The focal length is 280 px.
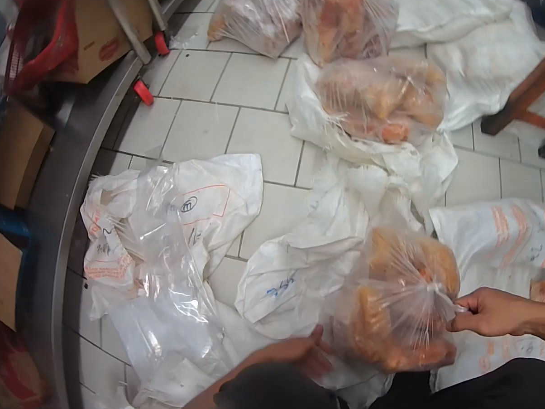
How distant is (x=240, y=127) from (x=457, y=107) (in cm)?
63.8

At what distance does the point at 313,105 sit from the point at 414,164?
283 mm

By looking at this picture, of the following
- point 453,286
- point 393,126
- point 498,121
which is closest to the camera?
point 453,286

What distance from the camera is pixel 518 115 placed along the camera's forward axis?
0.54m

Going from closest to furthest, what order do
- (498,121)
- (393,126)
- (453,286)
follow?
(453,286) < (393,126) < (498,121)

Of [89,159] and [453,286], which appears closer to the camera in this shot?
[453,286]

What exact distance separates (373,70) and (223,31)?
512 mm

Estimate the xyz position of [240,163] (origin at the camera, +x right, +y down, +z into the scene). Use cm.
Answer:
(-8.3, -10.2, 70.0)

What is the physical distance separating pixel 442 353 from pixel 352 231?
342 millimetres

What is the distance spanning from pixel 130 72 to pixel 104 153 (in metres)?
0.27

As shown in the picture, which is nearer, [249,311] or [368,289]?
[368,289]

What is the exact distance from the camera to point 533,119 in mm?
529

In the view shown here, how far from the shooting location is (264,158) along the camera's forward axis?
73.3cm

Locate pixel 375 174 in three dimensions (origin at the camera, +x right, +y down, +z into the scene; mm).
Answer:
(213, -62, 550)

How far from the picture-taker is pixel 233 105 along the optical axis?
77.8 centimetres

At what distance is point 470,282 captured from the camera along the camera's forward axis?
52.9 cm

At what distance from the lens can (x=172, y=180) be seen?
0.70 metres

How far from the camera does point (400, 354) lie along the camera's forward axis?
365mm

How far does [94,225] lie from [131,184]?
0.16 meters

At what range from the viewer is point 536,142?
62.6 centimetres

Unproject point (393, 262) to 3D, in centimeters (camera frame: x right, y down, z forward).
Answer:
(20.0, 10.3, 43.5)

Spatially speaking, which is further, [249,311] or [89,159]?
[89,159]

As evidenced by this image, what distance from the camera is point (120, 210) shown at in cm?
68.2
